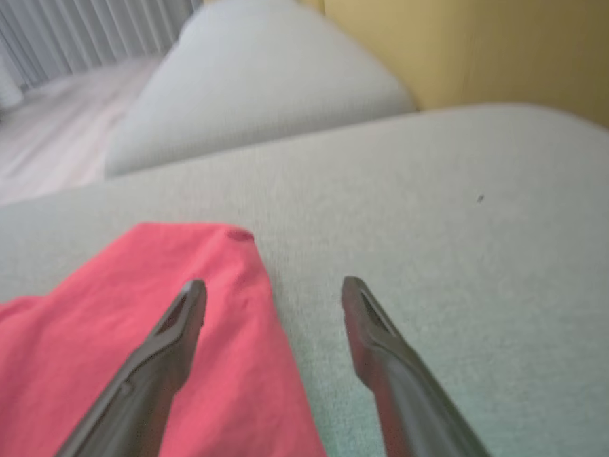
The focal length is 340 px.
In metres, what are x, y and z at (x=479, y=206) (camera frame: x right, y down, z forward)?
(0.126, -0.015, 0.259)

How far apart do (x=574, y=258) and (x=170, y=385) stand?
0.239 m

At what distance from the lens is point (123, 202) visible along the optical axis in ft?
1.072

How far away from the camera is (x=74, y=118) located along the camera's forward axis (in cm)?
198.9

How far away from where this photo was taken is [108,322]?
0.153 meters

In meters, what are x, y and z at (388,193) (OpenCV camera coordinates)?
(0.067, -0.027, 0.281)

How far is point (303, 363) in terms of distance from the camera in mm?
174

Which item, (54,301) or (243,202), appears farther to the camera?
(243,202)

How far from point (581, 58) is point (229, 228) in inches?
22.48

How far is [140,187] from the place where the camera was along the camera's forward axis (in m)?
0.349

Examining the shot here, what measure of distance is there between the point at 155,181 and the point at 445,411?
359 millimetres

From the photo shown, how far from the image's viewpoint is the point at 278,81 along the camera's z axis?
0.618m

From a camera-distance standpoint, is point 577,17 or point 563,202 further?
point 577,17

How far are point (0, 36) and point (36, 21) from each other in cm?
38.7

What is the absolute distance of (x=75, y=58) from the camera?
3.089m

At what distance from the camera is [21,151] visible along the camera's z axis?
5.583ft

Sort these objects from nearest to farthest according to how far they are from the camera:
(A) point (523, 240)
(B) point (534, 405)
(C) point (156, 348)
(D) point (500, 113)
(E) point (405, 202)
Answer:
(C) point (156, 348) < (B) point (534, 405) < (A) point (523, 240) < (E) point (405, 202) < (D) point (500, 113)

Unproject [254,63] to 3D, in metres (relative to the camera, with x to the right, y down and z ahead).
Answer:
(-0.104, -0.340, 0.717)

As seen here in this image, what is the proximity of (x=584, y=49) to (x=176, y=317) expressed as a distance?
0.637m

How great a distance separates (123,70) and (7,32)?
49.90 inches

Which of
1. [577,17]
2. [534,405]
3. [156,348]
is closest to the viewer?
[156,348]

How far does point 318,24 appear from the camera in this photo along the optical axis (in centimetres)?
95.1

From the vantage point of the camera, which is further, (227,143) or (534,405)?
(227,143)
